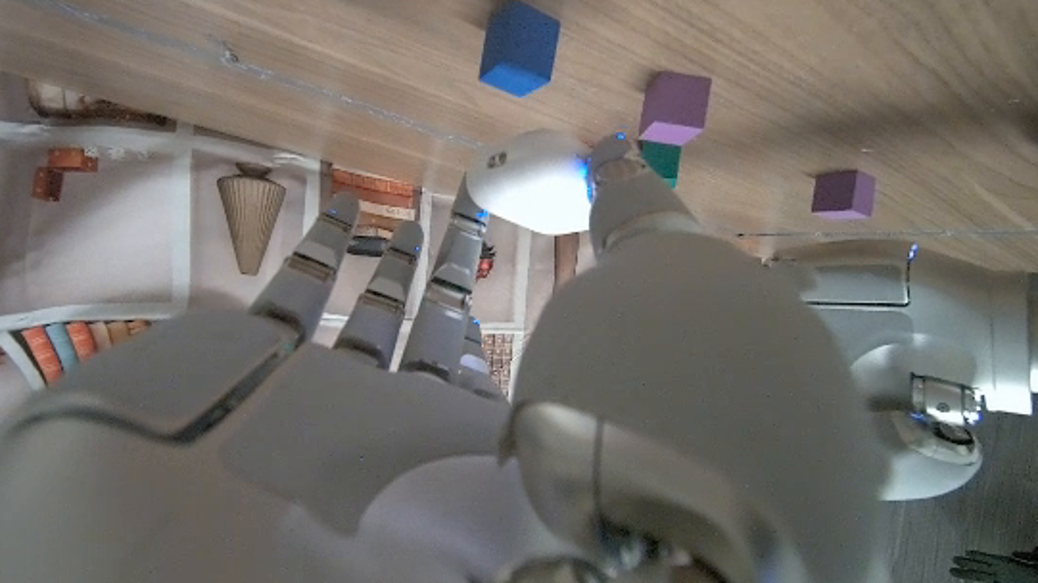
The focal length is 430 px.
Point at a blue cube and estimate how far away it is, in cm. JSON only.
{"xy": [522, 29], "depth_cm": 18.7}
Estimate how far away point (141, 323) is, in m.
0.519
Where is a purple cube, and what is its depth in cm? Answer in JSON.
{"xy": [676, 96], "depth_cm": 21.8}
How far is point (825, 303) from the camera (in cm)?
23.4
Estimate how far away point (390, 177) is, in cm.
61.0
